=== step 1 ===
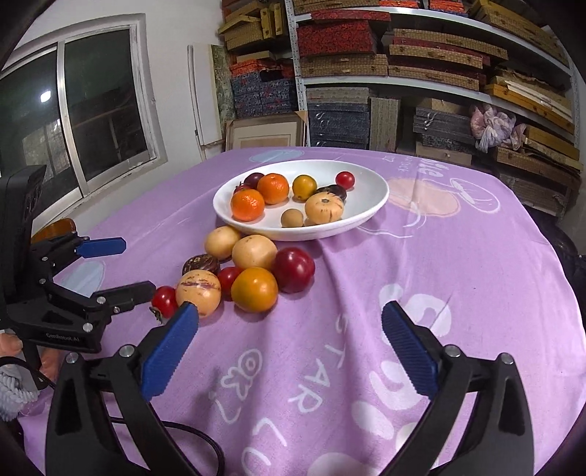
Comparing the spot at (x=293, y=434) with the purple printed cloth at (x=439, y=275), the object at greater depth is the purple printed cloth at (x=439, y=275).
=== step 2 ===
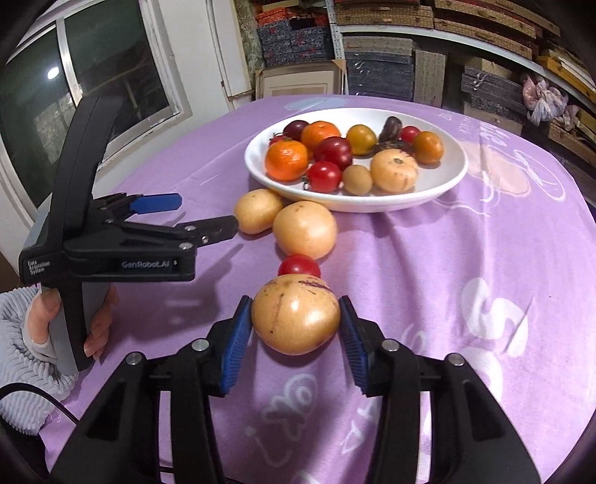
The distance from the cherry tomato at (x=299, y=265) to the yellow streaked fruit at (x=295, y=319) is 0.04 meters.
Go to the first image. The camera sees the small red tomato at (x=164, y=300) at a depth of 0.18 meters.
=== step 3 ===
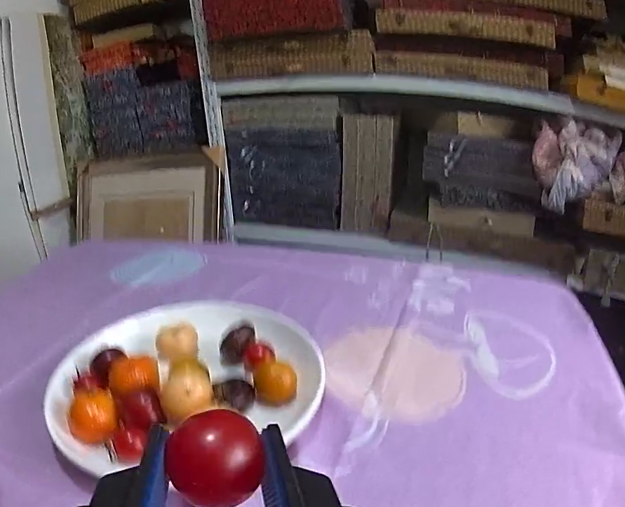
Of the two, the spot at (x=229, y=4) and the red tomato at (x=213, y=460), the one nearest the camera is the red tomato at (x=213, y=460).
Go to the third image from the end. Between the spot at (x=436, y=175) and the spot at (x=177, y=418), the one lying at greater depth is the spot at (x=436, y=175).
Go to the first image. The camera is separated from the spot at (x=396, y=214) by 0.30 meters.
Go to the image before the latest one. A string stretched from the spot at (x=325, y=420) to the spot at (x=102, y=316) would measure 0.18 meters.
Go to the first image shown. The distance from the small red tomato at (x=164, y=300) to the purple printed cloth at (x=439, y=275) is 0.27 meters.
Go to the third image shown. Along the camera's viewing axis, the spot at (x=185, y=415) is 0.31 meters out.
